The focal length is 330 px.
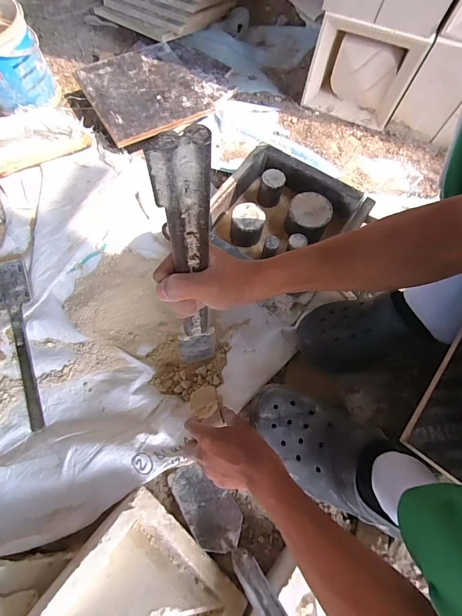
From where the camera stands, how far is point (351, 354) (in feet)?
1.769

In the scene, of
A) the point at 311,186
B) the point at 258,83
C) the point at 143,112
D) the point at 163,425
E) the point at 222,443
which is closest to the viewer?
the point at 222,443

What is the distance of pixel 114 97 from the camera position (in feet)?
2.172

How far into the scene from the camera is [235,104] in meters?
0.747

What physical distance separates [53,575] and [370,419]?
0.509m

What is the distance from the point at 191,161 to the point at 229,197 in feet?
1.369

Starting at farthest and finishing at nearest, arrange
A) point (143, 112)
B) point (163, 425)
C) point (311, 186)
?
point (143, 112), point (311, 186), point (163, 425)

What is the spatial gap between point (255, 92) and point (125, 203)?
0.429m

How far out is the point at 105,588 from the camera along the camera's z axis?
41.5 cm

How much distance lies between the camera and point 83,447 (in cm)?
50.6

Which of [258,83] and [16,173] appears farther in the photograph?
[258,83]

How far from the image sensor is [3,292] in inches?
22.76

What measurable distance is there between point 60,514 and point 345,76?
0.959m

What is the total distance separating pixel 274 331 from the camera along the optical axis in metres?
0.600

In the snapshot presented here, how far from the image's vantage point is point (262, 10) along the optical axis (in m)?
0.859

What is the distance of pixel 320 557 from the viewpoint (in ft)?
1.007

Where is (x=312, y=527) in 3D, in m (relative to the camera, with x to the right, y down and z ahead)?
(0.074, 0.203, 0.331)

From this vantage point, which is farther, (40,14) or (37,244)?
(40,14)

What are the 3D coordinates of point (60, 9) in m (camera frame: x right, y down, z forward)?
(-0.467, -0.821, 0.799)

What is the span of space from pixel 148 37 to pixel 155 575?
3.448 feet

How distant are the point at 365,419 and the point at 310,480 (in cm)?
16.8

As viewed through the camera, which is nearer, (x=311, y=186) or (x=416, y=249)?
(x=416, y=249)

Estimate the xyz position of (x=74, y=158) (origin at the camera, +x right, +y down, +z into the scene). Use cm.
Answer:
(-35.7, -34.2, 69.7)
